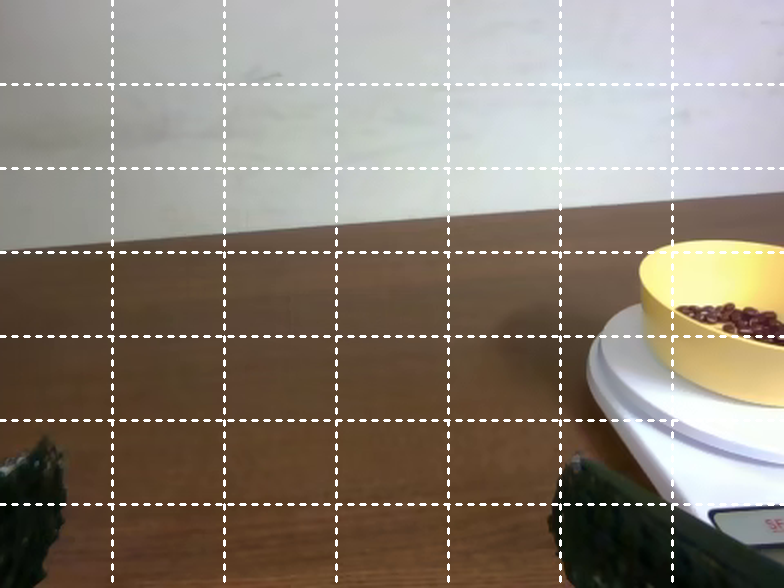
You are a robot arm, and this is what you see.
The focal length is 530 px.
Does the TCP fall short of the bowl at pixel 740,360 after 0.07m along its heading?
Yes

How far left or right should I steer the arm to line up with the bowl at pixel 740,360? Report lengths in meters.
right 0.210

